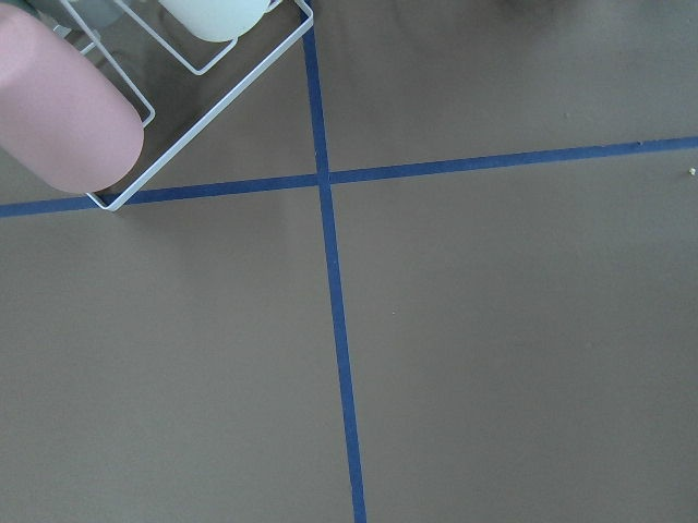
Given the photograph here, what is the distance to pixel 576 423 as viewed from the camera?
0.420m

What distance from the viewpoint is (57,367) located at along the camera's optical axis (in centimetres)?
40.1

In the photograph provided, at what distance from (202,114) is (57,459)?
0.298 meters

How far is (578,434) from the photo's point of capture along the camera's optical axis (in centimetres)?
42.0

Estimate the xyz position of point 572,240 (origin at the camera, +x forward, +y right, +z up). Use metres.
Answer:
(0.420, 0.184, 0.020)

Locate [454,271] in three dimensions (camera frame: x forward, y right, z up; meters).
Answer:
(0.416, 0.086, -0.006)

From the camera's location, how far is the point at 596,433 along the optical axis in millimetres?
421

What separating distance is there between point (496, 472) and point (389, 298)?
0.169m

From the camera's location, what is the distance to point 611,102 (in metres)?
0.421

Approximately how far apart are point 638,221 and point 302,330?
293 mm

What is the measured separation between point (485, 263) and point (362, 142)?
14.1 centimetres

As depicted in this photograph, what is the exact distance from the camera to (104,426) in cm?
40.3

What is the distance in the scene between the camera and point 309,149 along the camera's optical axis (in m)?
0.410

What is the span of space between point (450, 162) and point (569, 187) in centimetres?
10.1

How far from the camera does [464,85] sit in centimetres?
41.5

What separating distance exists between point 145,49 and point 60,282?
0.197 metres

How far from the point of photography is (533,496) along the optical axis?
1.375 ft

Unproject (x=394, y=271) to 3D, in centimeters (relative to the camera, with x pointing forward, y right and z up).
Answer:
(41.3, 3.6, -0.6)
